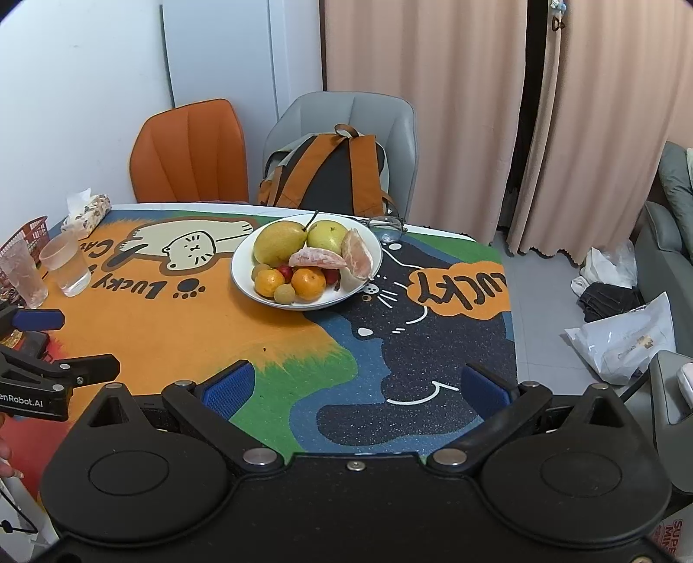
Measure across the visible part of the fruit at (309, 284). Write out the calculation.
Physical span ≈ 4.3 cm
Opposite edges: (291, 284), (325, 284)
Apparent span = 325 - 291 = 34 px
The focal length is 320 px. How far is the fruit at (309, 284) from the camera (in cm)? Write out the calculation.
Distance from the camera = focal length * physical span / apparent span = 320 * 4.3 / 34 = 40.5 cm
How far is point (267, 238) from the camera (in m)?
0.431
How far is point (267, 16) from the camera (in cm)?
79.2
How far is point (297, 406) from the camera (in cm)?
31.4
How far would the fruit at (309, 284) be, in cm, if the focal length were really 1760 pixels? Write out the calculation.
Distance from the camera = focal length * physical span / apparent span = 1760 * 4.3 / 34 = 222.6 cm
